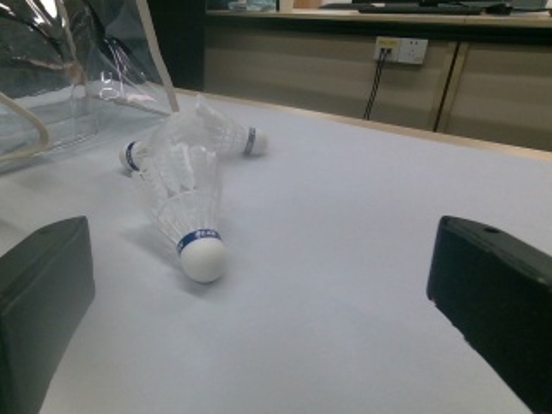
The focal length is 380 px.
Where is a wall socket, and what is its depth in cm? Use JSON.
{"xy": [406, 49], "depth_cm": 134.3}
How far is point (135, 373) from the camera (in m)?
0.159
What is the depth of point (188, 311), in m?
0.190
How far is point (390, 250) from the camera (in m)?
0.233
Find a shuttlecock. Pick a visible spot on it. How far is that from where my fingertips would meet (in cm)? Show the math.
Where the fingertips would meet: at (256, 228), depth: about 11.2 cm
Shuttlecock: at (175, 178), depth: about 22.6 cm
Forward = object depth - fingertip depth = 22.6 - 11.2 = 11.4 cm
Right of the fingertips: about -4.0 cm
Down from the fingertips: about -2.3 cm
Distance = sqrt(forward^2 + right^2 + down^2) = sqrt(11.4^2 + (-4.0)^2 + (-2.3)^2) = 12.3 cm
